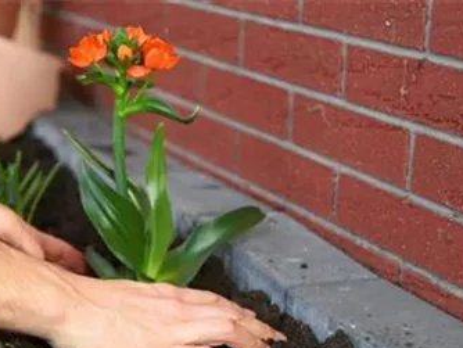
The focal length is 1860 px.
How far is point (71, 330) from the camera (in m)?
1.927
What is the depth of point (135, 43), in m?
2.079
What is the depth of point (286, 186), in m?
2.450
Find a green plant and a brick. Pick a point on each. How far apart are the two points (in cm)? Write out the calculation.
Green plant: at (118, 193), depth ≈ 216.1 cm
Brick: at (417, 90), depth ≈ 212.7 cm
Gap across the image ≈ 36.1 cm
Depth gap = 216.1 - 212.7 = 3.4 cm
Distance = sqrt(gap across the image^2 + depth gap^2) = sqrt(36.1^2 + 3.4^2) = 36.3 cm
